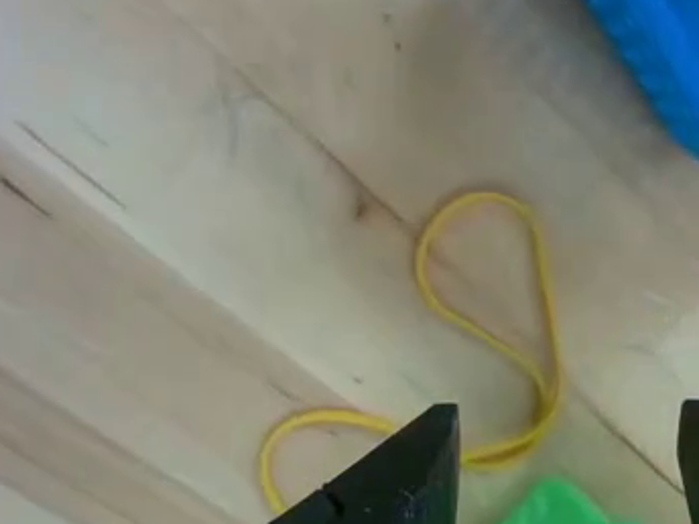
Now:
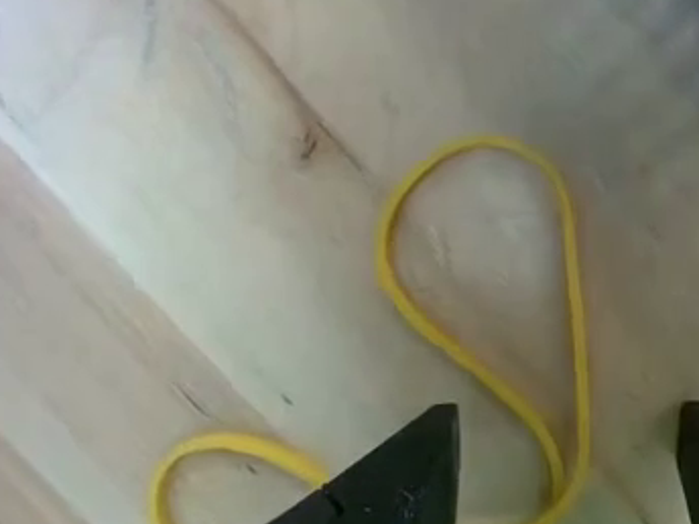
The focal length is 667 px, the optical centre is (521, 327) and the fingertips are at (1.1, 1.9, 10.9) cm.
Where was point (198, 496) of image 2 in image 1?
[292, 461]
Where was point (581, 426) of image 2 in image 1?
[559, 367]
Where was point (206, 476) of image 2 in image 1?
[297, 446]
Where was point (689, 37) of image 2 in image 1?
[581, 108]
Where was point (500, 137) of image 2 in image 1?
[487, 191]
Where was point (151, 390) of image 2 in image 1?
[252, 391]
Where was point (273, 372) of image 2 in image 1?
[345, 363]
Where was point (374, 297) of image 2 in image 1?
[415, 303]
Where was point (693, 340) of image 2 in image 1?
[617, 303]
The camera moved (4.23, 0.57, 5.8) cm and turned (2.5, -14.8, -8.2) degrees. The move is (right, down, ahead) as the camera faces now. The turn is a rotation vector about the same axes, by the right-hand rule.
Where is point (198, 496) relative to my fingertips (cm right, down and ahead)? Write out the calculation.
Match in image 1: (292, 461)
Lens distortion: small
Without the rotation = (292, 461) rotated by (-2.5, 14.8, 8.2) degrees = (453, 463)
Shift in x = 453 − 198 = 255 px
Pixels from centre = 453 − 521 = -68 px
Depth = (focal length × move right − pixels from centre × move ahead) ÷ shift = (667 × 4.23 − (-68) × 5.8) ÷ 255 = (2821.41 − (-394.4)) ÷ 255 = 3215.81 ÷ 255 = 12.6 cm
Right of the camera = (x − centre x) × depth ÷ focal length = (198 − 521) × 12.6 ÷ 667 = -6.1 cm
Down from the camera = (y − centre y) × depth ÷ focal length = (496 − 327) × 12.6 ÷ 667 = 3.2 cm
Offset = (right, down, depth) − fingertips = (-6.1, 3.2, 12.6) − (1.1, 1.9, 10.9) = (-7.2, 1.3, 1.7) cm
Would the fingertips close on that exact spot? no
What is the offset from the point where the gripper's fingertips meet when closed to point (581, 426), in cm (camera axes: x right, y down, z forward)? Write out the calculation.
Match in image 1: (559, 367)
Lens distortion: small
Without the rotation = (559, 367) rotated by (-2.5, 14.8, 8.2) degrees = (730, 417)
Shift in x = 730 − 581 = 149 px
Pixels from centre = 730 − 521 = 209 px
Depth = (focal length × move right − pixels from centre × move ahead) ÷ shift = (667 × 4.23 − 209 × 5.8) ÷ 149 = (2821.41 − 1212.2) ÷ 149 = 1609.21 ÷ 149 = 10.8 cm
Right of the camera = (x − centre x) × depth ÷ focal length = (581 − 521) × 10.8 ÷ 667 = 1.0 cm
Down from the camera = (y − centre y) × depth ÷ focal length = (426 − 327) × 10.8 ÷ 667 = 1.6 cm
Offset = (right, down, depth) − fingertips = (1.0, 1.6, 10.8) − (1.1, 1.9, 10.9) = (-0.1, -0.3, -0.1) cm
Would the fingertips close on that exact spot? yes
